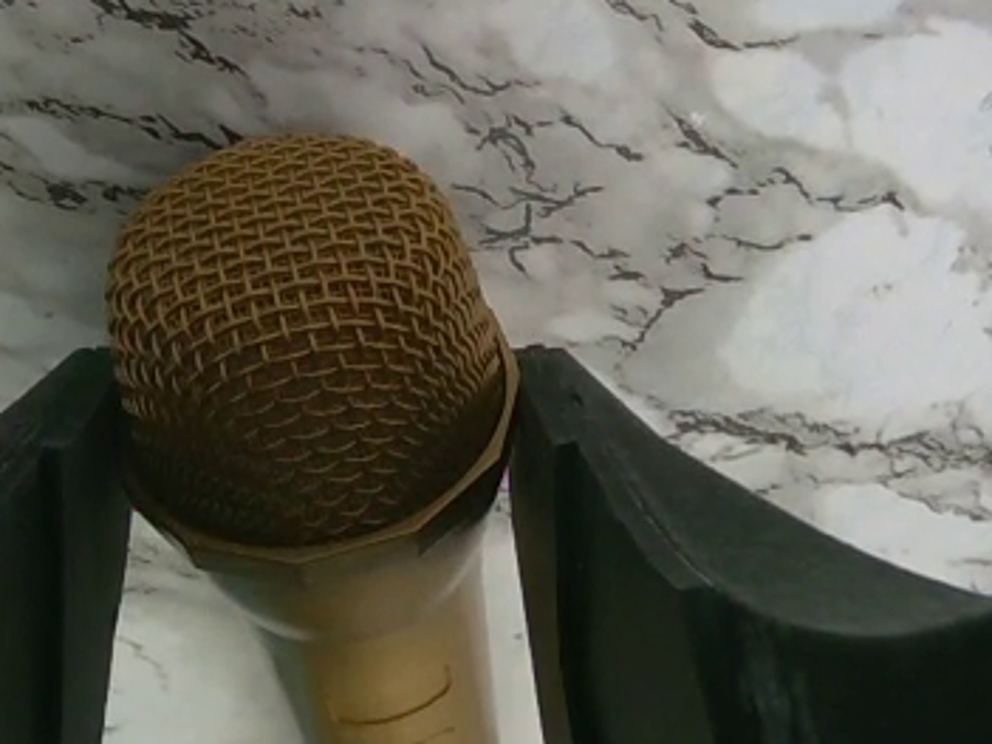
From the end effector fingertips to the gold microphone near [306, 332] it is 0.04 m.
